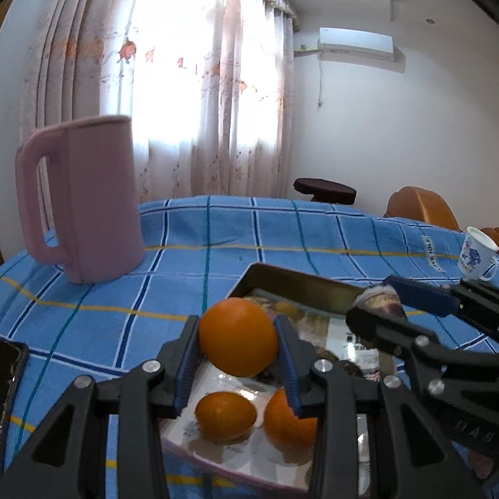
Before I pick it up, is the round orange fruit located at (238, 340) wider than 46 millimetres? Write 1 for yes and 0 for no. 0
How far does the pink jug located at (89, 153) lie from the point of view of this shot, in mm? 209 millimetres.
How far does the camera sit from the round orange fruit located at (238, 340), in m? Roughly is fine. 0.10 metres.
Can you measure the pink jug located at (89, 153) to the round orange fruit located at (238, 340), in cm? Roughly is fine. 26 centimetres.
